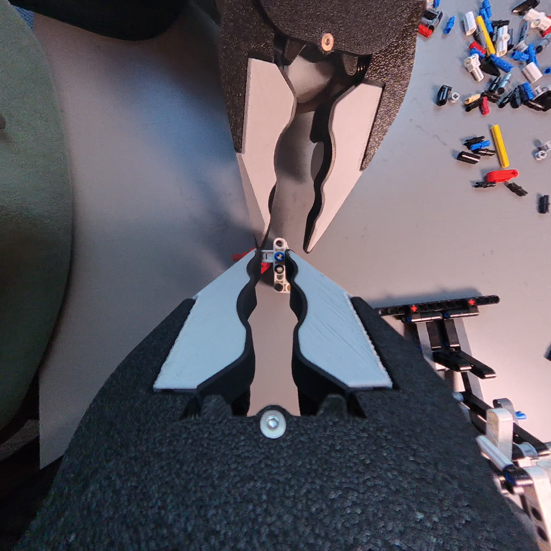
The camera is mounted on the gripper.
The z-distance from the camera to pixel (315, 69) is 13.1 cm.
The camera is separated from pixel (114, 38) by 20.4 cm.
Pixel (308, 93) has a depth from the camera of 14.1 cm.
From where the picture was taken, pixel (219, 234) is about 19.7 cm away.
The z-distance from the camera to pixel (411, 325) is 19.9 cm.
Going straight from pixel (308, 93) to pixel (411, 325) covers 19.1 cm.
